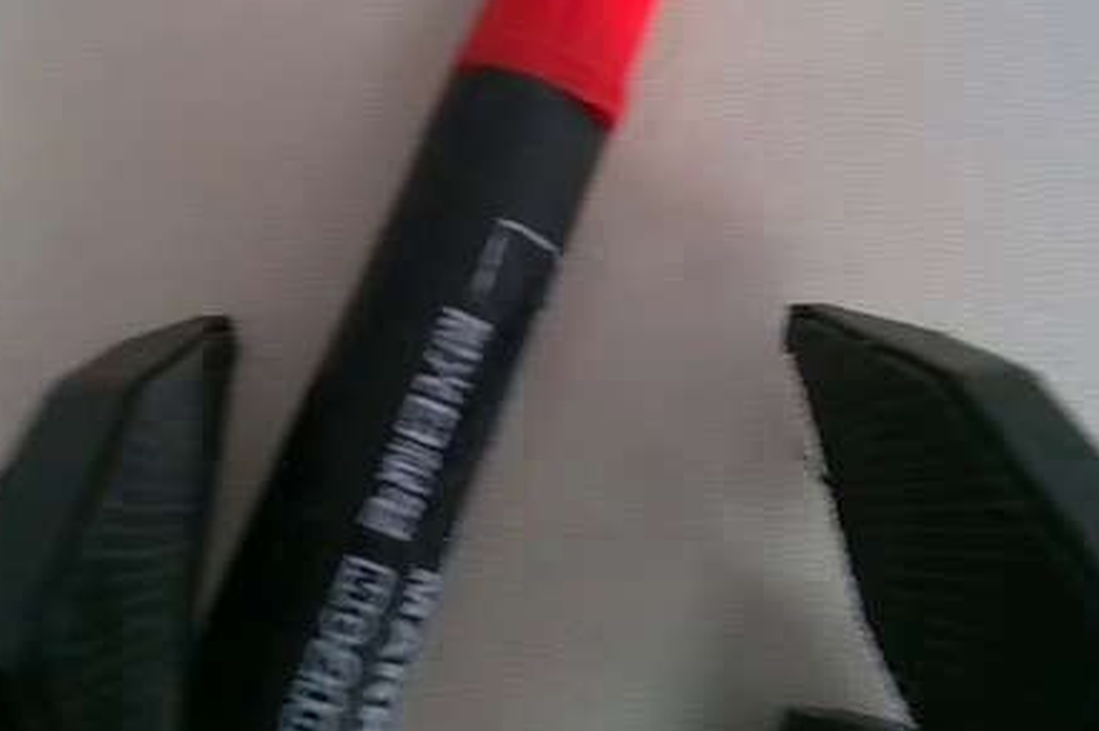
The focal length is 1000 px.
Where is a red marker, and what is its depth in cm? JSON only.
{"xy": [329, 592], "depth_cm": 8.1}
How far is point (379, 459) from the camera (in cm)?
8.4
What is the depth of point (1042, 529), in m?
0.062
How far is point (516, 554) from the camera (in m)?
0.093
